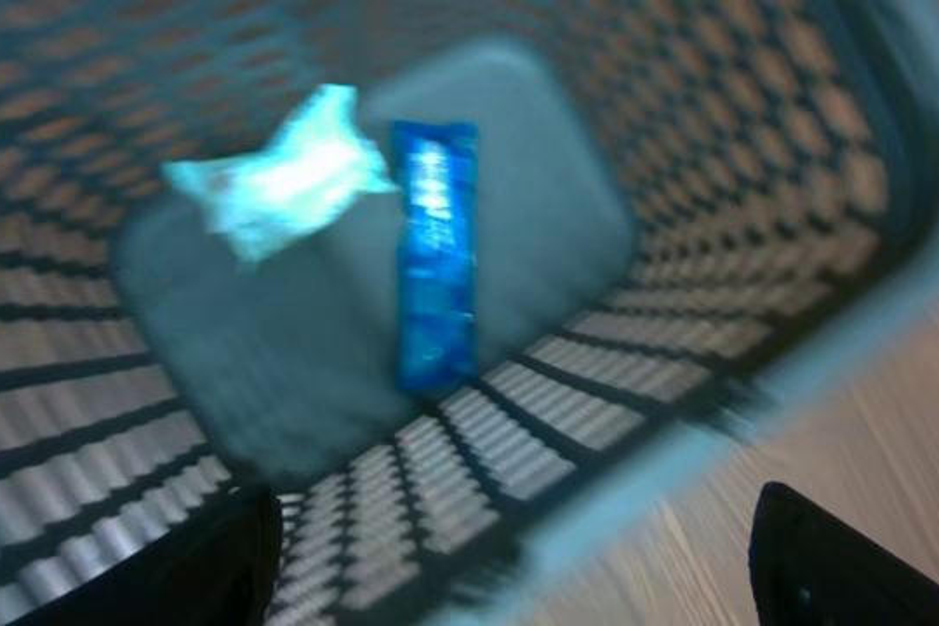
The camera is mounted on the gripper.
1. how much do i slide the jaws over and up or down so they're lined up on the blue packet @ 433,148
Left: 0.05 m, then up: 0.00 m.
2. Along the direction of approach, how far does the blue packet @ 433,148 lie ahead of the tips?
0.35 m.
